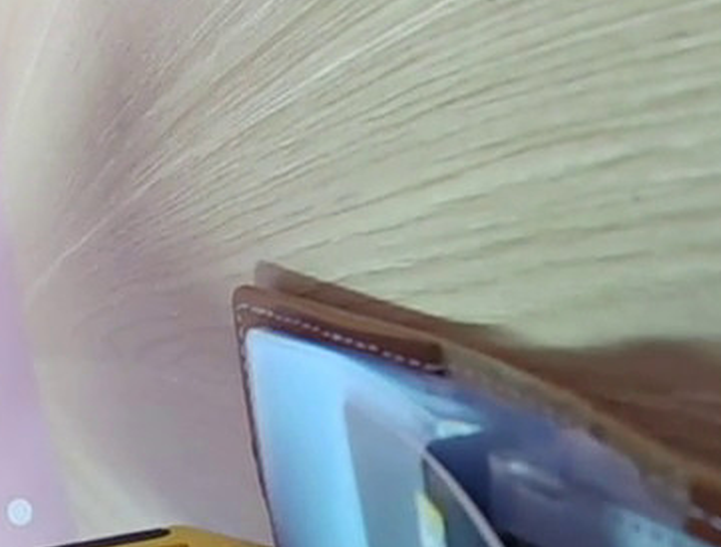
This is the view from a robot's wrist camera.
the surface at (x=612, y=134)–the surface at (x=287, y=315) distance: 7.3 centimetres
farther from camera (the surface at (x=612, y=134) vs the surface at (x=287, y=315)): the surface at (x=287, y=315)
camera range to the surface at (x=285, y=128): 12.7 centimetres
the surface at (x=534, y=464) depth (from camera): 8.2 centimetres
